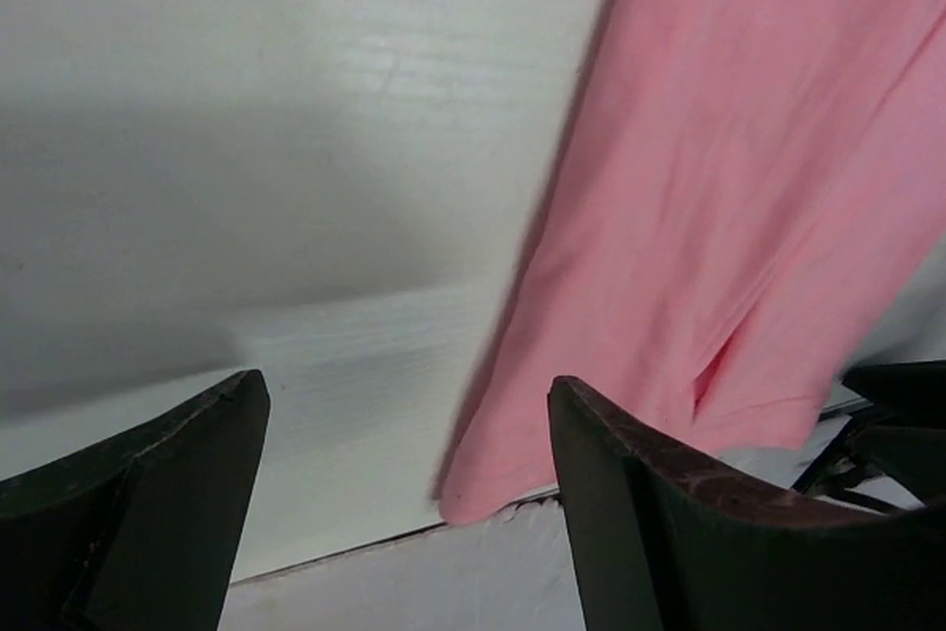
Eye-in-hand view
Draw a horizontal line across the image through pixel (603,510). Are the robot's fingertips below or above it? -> above
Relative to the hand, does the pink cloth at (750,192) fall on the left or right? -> right
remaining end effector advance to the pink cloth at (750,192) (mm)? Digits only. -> 76
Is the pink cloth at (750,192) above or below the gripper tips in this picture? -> above
